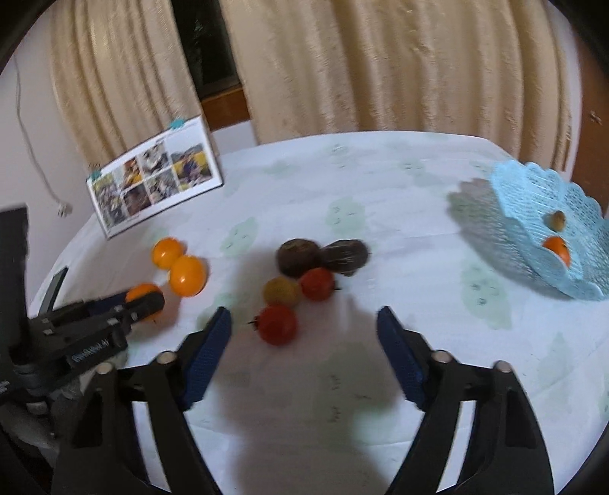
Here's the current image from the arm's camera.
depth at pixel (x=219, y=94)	62 centimeters.
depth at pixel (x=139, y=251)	30 centimeters.
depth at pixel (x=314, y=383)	13 centimeters.
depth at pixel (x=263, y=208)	31 centimeters.
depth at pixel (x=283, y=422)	12 centimeters.
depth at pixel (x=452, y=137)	38 centimeters.
